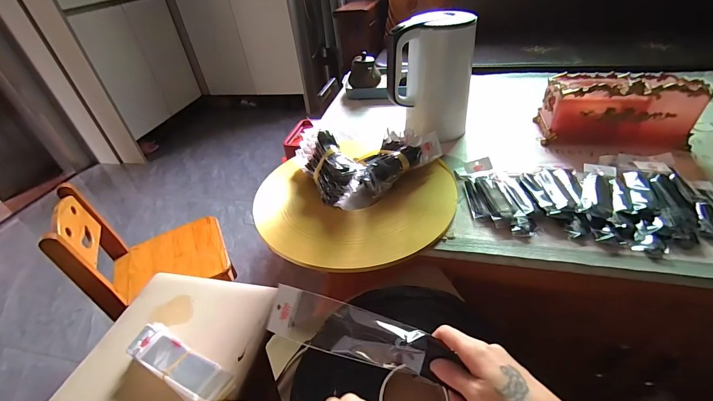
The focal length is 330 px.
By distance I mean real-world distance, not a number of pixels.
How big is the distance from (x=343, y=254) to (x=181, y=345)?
345 mm

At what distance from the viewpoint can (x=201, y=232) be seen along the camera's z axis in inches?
40.17

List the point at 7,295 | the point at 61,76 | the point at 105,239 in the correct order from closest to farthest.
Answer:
the point at 105,239 → the point at 7,295 → the point at 61,76

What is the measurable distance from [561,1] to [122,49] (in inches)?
95.11

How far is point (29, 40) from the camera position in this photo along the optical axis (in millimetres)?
1682

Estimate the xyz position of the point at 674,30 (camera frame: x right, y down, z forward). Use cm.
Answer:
(143.2, -76.3, 147.3)

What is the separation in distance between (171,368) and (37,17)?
2.009 metres

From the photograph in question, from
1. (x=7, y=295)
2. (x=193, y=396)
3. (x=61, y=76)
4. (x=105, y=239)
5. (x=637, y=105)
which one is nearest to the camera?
(x=193, y=396)

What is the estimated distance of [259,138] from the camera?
2137 millimetres

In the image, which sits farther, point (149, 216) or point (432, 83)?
point (149, 216)

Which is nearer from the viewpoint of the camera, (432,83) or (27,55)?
(432,83)

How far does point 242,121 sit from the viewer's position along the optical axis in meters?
2.335

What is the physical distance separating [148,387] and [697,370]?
4.825 ft

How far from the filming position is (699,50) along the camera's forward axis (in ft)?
4.745

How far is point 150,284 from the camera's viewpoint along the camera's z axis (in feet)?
2.387

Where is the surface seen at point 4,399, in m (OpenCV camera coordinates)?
(-0.992, 0.560, 0.923)

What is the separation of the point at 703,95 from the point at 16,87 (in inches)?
108.29

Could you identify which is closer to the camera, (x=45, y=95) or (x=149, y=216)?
(x=149, y=216)

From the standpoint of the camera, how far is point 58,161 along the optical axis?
6.570 feet

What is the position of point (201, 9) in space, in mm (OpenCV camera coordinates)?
(-989, -1218, 2092)

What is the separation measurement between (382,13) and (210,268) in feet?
5.999

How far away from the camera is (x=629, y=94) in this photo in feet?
2.090

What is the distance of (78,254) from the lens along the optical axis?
729 mm
